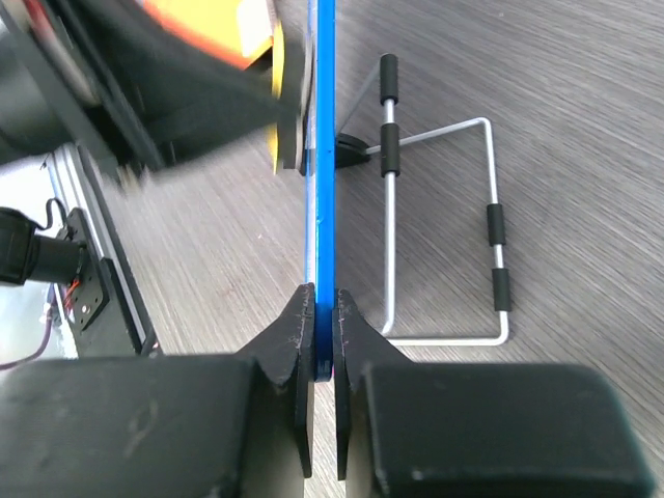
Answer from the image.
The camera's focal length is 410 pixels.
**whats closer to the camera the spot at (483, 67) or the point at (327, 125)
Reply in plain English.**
The point at (327, 125), I think.

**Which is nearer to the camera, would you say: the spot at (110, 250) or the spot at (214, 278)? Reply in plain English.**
The spot at (214, 278) sits closer.

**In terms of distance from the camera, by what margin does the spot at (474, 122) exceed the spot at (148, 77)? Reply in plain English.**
by 9.6 centimetres

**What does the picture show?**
A black gripper holds a thin blue object above a grey wood-grain surface, with a bent metal wire stand with black sleeves below and another dark mechanical part at the left.

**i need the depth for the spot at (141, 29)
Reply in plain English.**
Approximately 18.5 centimetres.

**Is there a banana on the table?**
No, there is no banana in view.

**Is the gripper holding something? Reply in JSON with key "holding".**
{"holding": true}

